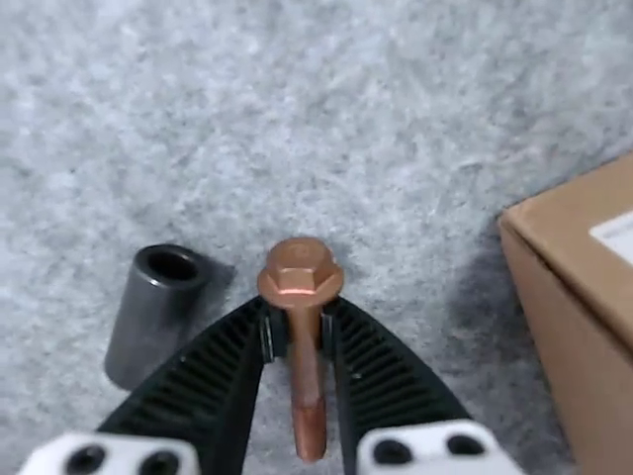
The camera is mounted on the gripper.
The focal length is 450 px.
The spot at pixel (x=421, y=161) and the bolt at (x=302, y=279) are 4 cm apart.
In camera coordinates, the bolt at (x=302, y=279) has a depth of 11 cm.
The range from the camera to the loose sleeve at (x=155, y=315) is 11 cm.
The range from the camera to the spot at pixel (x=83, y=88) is 10 cm.
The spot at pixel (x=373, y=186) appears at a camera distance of 11 cm.
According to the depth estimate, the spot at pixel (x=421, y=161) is 11 cm from the camera.
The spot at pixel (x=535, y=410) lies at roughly 14 cm from the camera.
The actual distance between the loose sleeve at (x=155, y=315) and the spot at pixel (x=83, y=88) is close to 6 cm.
